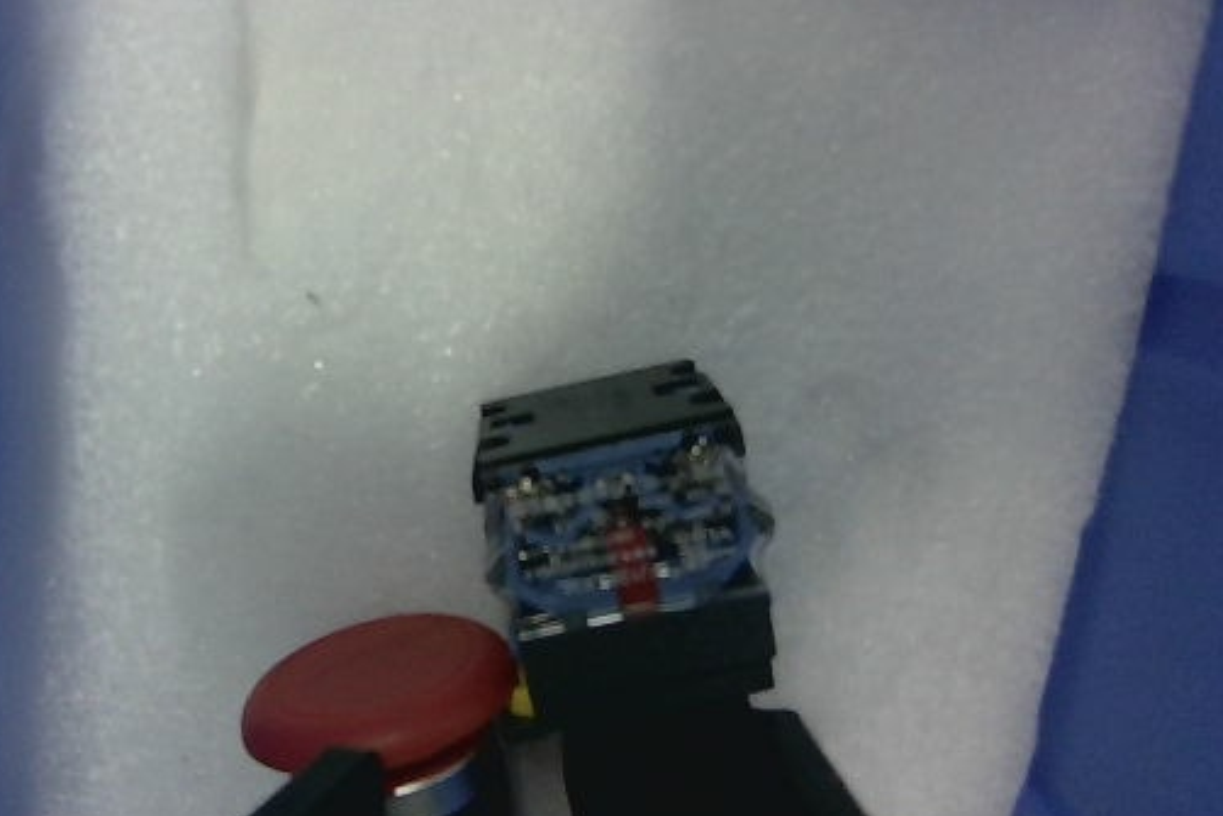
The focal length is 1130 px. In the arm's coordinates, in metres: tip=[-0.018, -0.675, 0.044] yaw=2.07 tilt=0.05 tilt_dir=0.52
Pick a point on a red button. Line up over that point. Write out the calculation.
Red button: pixel (410, 690)
Where the gripper would land: (544, 772)
Gap right in the image ≈ -0.019 m
Gap up in the image ≈ 0.011 m
Image right, in the arm's axes = (cos(yaw), sin(yaw)) = (cos(2.07), sin(2.07)) = (-0.479, 0.878)
Image up, in the arm's axes = (-sin(yaw), cos(yaw)) = (-0.878, -0.479)
Move = gap right × image right + gap up × image up = -0.019 × (-0.479, 0.878) + 0.011 × (-0.878, -0.479) = (-0.001, -0.022) m
Target = tip + move = (-0.018, -0.675) + (-0.001, -0.022) = (-0.019, -0.697) m
Length of the move = √((-0.001)² + (-0.022)²) = 0.022 m
Lined up already (within 0.02 m)? 0.022 ≥ 0.02, so no
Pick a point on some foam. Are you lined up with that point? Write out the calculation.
Foam: pixel (393, 118)
Where the gripper would land: (544, 772)
Gap right in the image ≈ -0.021 m
Gap up in the image ≈ 0.093 m
Image right, in the arm's axes = (cos(yaw), sin(yaw)) = (cos(2.07), sin(2.07)) = (-0.479, 0.878)
Image up, in the arm's axes = (-sin(yaw), cos(yaw)) = (-0.878, -0.479)
Move = gap right × image right + gap up × image up = -0.021 × (-0.479, 0.878) + 0.093 × (-0.878, -0.479) = (-0.072, -0.063) m
Target = tip + move = (-0.018, -0.675) + (-0.072, -0.063) = (-0.090, -0.738) m
Length of the move = √((-0.072)² + (-0.063)²) = 0.096 m
Lined up (within 0.02 m)? 0.096 ≥ 0.02, so no
